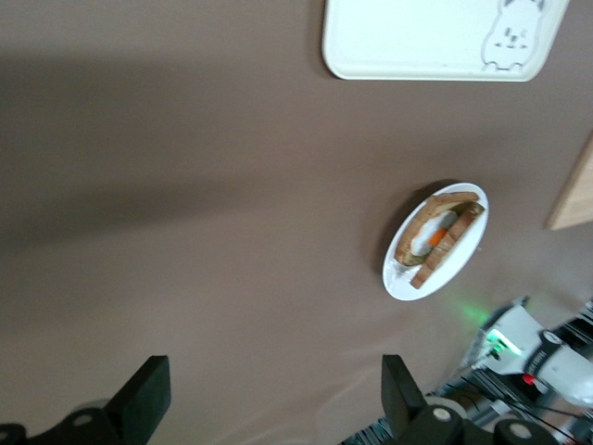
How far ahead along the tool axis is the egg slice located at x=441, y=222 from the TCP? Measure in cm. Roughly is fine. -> about 37 cm
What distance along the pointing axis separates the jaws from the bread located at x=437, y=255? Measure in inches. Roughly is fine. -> about 14 in
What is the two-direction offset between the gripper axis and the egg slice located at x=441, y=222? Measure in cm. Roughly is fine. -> right 22 cm and up 4 cm
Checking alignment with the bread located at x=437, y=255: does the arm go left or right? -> right
